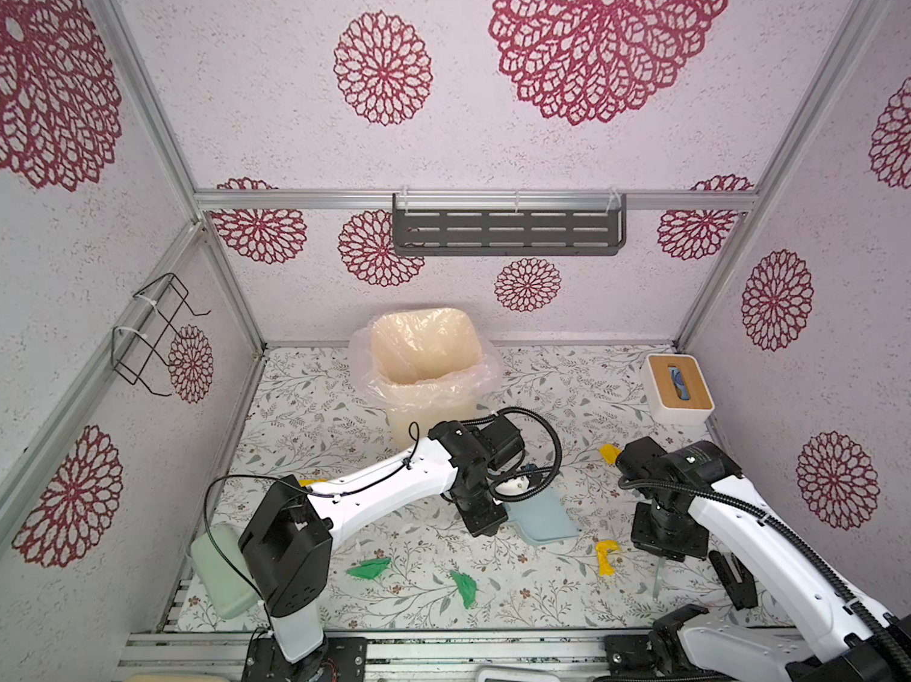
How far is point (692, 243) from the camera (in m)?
1.06
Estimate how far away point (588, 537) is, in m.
0.91
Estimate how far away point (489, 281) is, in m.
1.14
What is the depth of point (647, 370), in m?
1.11
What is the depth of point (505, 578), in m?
0.85
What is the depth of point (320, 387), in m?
1.14
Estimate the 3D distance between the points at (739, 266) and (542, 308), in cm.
46.1
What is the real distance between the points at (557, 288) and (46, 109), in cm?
99.9
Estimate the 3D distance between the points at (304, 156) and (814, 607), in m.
1.03
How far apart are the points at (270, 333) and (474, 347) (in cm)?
66.5
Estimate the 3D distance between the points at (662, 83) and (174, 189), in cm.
94.7
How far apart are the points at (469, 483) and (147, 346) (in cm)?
60.5
